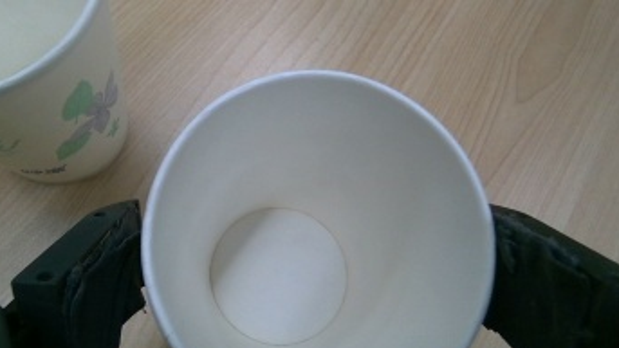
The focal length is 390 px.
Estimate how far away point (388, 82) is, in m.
0.185
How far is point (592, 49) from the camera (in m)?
0.209
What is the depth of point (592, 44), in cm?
21.0
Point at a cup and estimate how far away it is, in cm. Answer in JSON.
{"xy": [318, 253], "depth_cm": 13.3}
